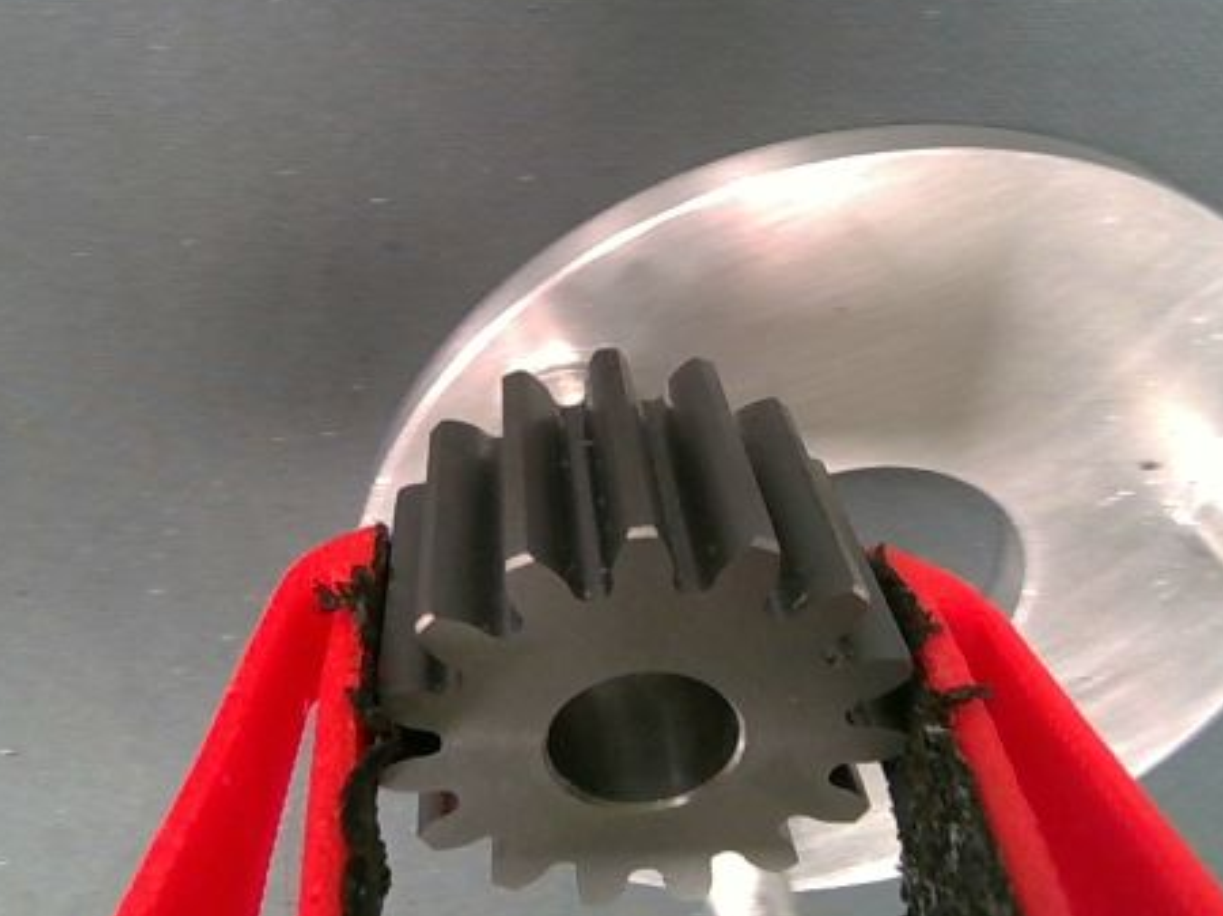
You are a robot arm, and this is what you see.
Question: Find the distance between the gear at 642,653 and the camera.
Answer: 0.077 metres.

Question: open gripper how much for the gear at 642,653?
Answer: 0.040 metres.

